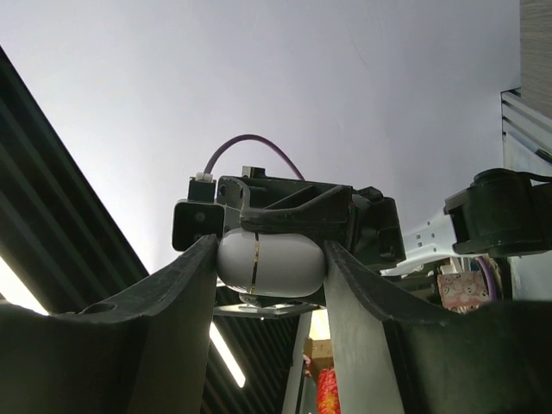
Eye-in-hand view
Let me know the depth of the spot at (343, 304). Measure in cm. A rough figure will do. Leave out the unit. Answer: 10
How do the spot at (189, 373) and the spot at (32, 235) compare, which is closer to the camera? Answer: spot at (189, 373)
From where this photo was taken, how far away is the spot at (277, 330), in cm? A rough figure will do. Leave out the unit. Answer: 413
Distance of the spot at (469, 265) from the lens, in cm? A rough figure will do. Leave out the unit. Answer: 96
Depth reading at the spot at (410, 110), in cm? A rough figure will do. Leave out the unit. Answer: 62
